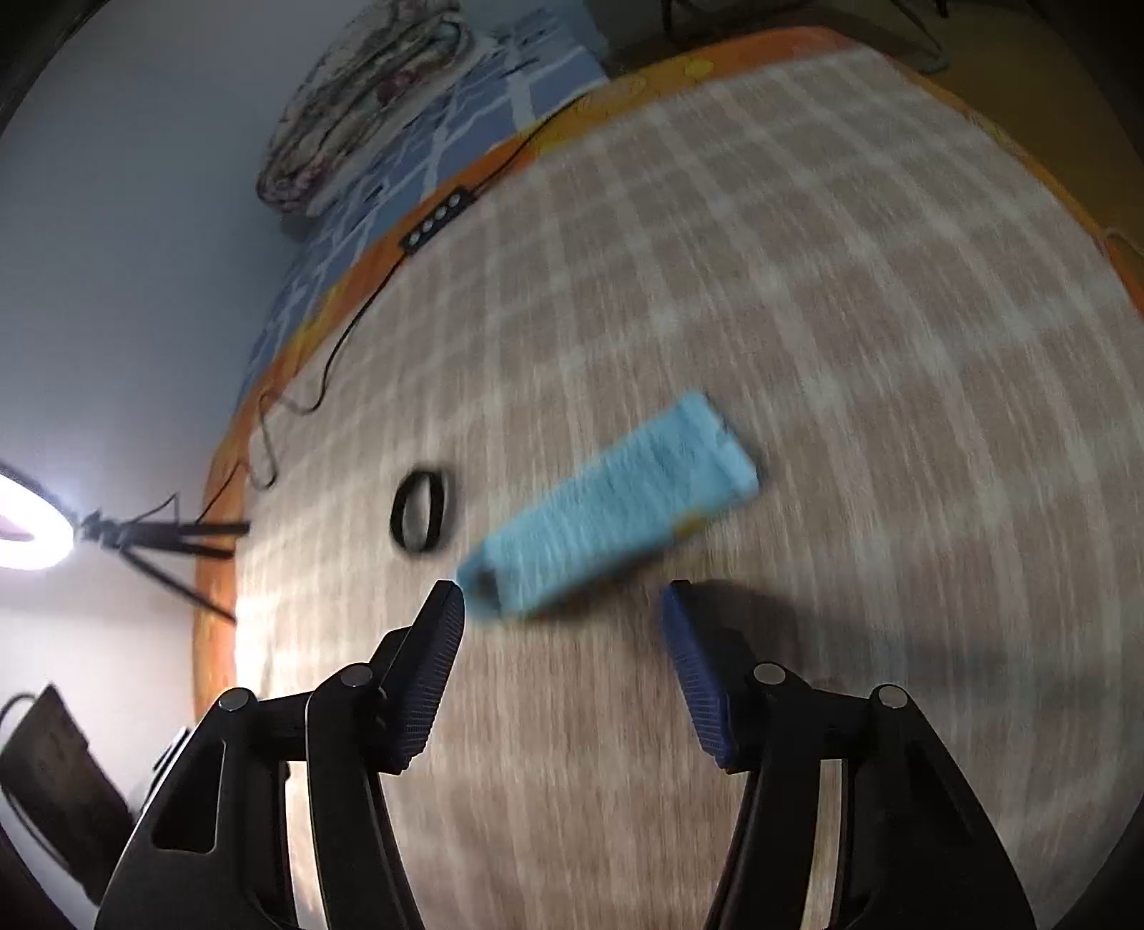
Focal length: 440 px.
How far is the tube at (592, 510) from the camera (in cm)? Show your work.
Actual size ≈ 3.5 cm
Opposite edges: (570, 477), (630, 565)
Apparent size = sqrt((630 - 570)^2 + (565 - 477)^2) = 107 px
Distance from the camera = focal length * actual size / apparent size = 440 * 3.5 / 107 = 14.4 cm
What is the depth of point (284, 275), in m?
0.975
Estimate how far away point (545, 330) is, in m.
0.185
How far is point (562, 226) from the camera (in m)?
0.203
